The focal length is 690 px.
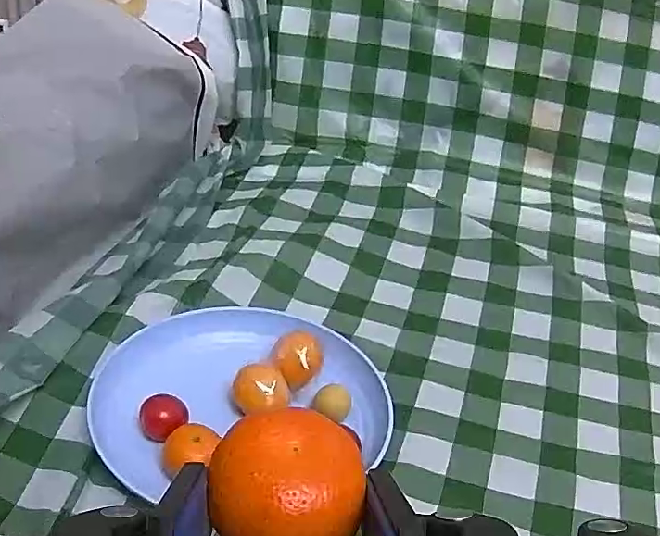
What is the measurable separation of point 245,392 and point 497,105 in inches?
18.92

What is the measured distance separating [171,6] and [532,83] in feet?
1.38

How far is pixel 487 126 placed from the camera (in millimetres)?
775

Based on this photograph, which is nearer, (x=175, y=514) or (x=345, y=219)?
(x=175, y=514)

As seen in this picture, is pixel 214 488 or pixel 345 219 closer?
pixel 214 488

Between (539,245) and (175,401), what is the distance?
40.4 centimetres

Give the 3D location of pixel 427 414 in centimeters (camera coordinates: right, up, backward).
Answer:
(7.0, -10.2, -47.9)

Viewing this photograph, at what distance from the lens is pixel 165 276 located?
57.2 cm

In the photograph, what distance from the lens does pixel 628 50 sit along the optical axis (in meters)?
0.70

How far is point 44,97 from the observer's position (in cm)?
53.2

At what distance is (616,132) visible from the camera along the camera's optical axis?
0.73 metres

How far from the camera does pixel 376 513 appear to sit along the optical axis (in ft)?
0.38

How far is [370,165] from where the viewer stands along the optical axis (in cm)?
78.4

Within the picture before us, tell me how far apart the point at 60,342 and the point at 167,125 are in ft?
0.94

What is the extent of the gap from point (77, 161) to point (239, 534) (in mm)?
482

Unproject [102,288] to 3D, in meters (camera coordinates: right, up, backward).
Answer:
(-0.175, -0.014, -0.515)

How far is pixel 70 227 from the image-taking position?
549mm

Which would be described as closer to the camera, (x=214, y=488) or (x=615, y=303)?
(x=214, y=488)

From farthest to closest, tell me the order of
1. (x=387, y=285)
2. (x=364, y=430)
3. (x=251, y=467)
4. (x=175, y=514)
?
(x=387, y=285) > (x=364, y=430) > (x=251, y=467) > (x=175, y=514)

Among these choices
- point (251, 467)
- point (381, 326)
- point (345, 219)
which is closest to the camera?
point (251, 467)

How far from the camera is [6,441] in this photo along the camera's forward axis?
41.0 centimetres

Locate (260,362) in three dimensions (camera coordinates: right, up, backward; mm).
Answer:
(-50, -69, -500)

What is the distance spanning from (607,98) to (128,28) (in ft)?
1.71
